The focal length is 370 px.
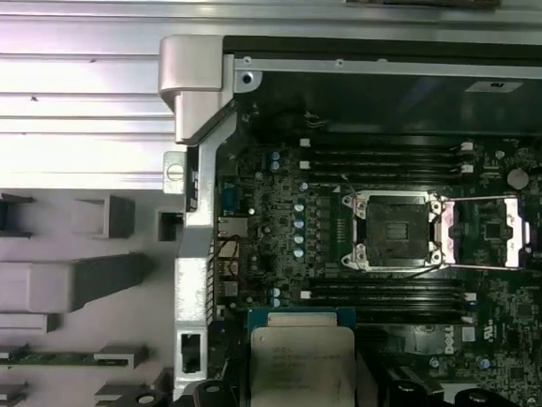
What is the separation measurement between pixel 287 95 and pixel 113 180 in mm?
211

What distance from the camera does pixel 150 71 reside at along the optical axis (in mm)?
377

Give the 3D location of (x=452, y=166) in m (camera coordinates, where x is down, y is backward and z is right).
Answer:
(-0.035, -0.344, 0.170)

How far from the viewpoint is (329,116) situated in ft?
1.00

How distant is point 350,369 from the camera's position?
0.15 metres

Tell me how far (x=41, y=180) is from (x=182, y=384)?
11.06 inches

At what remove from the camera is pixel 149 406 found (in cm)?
9.8

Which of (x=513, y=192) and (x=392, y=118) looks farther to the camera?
(x=513, y=192)

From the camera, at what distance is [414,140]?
35.0 centimetres

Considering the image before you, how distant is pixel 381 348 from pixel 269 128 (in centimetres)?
22.6

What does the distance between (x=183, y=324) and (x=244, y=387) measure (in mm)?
62

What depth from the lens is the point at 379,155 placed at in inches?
13.69

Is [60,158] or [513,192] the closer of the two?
[513,192]

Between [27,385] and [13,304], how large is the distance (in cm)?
7.9

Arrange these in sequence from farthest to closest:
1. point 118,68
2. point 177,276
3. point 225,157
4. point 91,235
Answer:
point 118,68 > point 91,235 > point 225,157 > point 177,276

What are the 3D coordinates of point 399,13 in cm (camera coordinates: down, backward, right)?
(-19.6, -38.4, 13.3)

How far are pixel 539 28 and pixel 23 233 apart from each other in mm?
553

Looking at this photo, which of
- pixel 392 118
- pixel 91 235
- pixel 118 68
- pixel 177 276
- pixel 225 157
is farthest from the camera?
pixel 118 68

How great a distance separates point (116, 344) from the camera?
0.35 meters

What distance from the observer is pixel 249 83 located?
0.668 feet

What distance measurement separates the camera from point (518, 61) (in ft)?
0.66

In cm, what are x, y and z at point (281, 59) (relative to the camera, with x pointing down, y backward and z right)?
(-7.8, -20.3, 0.6)

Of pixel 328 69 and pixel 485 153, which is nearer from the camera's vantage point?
pixel 328 69
